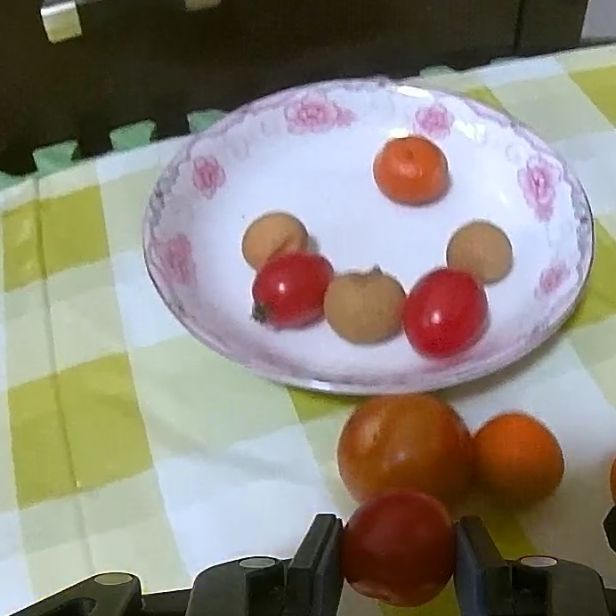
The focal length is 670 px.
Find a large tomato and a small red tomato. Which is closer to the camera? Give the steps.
Large tomato: at (396, 443), depth ≈ 20.0 cm
Small red tomato: at (396, 551), depth ≈ 14.3 cm
Comparison: 14.3 < 20.0
Answer: small red tomato
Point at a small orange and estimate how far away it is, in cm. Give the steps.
Position in the image: (520, 455)
Edges: (519, 412), (519, 505)
Apparent size = 505 − 412 = 93 px
Actual size ≈ 3.1 cm
Distance from the camera = focal length × actual size / apparent size = 670 × 3.1 / 93 = 22.3 cm
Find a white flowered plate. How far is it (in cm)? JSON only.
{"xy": [297, 149], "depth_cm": 31.0}
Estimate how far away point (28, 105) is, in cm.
30.3
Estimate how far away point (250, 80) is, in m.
0.35
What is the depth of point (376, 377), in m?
0.23
